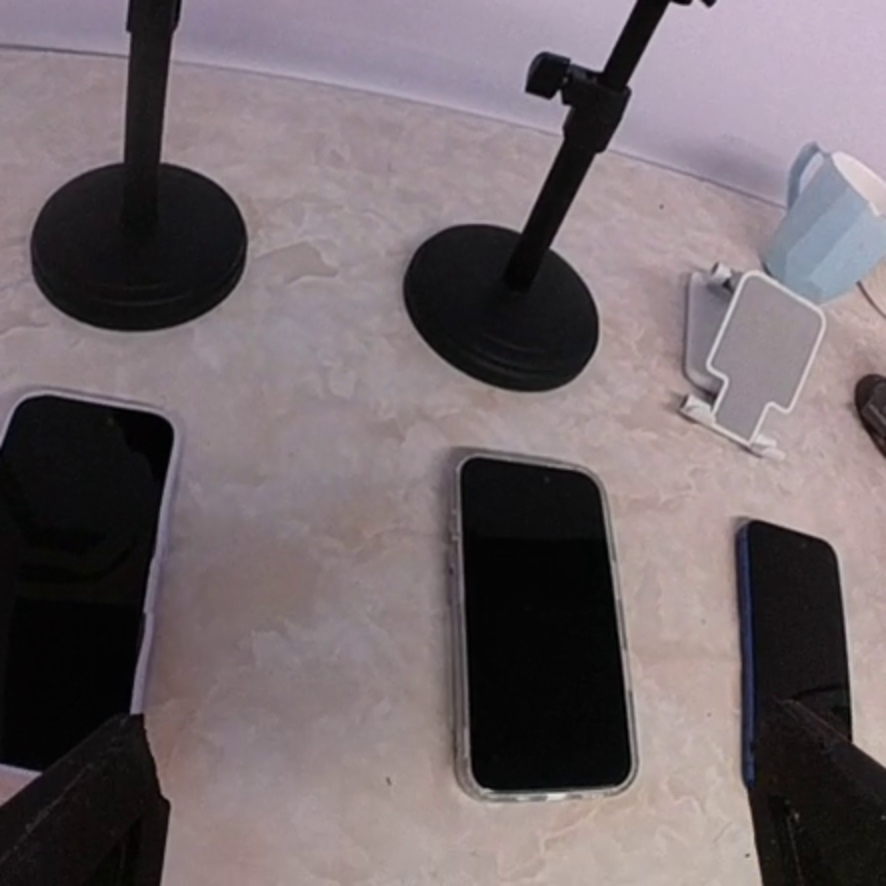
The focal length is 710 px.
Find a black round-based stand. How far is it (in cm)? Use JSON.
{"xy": [531, 341], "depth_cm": 35.7}
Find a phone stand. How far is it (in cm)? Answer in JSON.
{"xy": [139, 245], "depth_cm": 31.3}
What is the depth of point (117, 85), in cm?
40.6
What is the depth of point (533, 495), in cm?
31.2
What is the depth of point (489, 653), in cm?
26.3
